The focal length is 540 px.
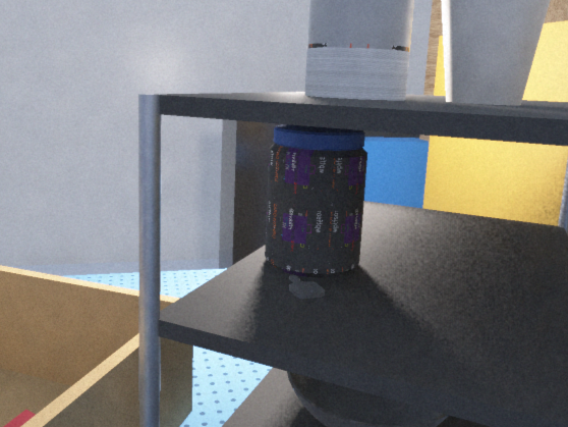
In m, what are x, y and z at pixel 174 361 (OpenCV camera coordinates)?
(-0.102, 0.137, 0.513)

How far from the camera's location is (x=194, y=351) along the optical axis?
68.6 centimetres

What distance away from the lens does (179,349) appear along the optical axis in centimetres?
52.0

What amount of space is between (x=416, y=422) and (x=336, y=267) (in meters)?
0.18

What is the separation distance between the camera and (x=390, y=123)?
0.29 m

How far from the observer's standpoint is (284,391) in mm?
588

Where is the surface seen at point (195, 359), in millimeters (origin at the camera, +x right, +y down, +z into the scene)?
(-107, 175, 667)

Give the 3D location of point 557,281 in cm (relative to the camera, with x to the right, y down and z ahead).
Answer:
(24.6, 6.1, 50.1)

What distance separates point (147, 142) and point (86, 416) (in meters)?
0.20

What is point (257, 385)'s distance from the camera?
0.60m

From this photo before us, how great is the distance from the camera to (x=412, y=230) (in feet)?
2.12

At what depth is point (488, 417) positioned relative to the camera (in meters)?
0.31

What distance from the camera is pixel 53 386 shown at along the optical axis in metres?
0.59

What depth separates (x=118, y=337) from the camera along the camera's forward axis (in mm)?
560
